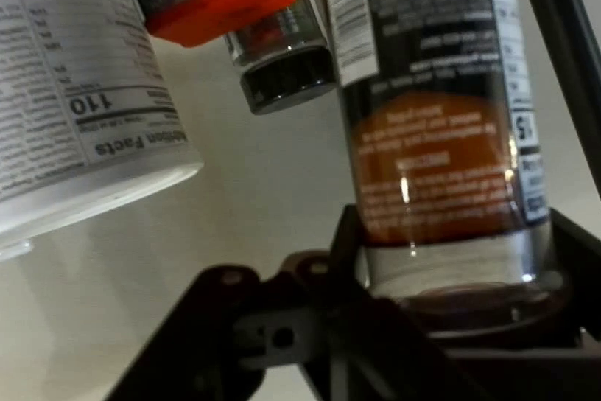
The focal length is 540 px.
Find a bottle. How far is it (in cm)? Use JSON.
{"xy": [427, 45], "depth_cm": 11.9}
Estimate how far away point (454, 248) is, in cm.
12.1
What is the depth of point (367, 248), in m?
0.133
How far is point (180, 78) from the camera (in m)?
0.477
